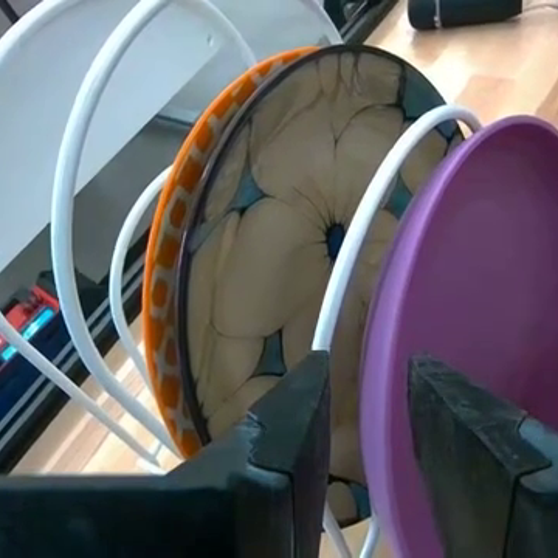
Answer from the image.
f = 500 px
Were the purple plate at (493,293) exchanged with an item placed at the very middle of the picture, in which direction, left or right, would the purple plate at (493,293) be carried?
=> Left.
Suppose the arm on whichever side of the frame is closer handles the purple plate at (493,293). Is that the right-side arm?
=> Yes.
